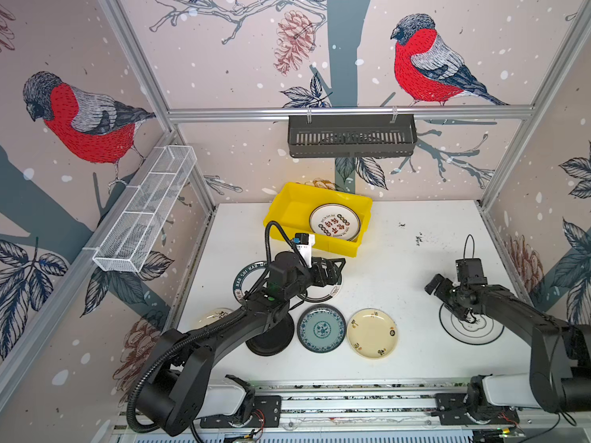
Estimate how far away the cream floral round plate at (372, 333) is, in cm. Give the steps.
Edge pixels: (354, 351), (390, 315)
Real size ≈ 15.8 cm
Apparent size = √((390 − 354)² + (351 − 315)²) = 51 px
Focal length ≈ 290 px
Distance from the camera = focal length × real size / apparent size = 290 × 15.8 / 51 = 89.8 cm
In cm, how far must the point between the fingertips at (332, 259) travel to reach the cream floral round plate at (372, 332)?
25.7
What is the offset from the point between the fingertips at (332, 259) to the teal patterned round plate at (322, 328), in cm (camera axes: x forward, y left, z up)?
4.6, 3.3, -21.8
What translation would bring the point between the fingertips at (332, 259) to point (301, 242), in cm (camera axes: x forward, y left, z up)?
-9.2, 8.0, 5.5
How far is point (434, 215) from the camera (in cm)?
122.2
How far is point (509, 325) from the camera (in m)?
0.566
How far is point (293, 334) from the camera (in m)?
0.871
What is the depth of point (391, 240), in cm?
112.2
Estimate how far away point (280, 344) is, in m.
0.838
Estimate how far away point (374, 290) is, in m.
0.983
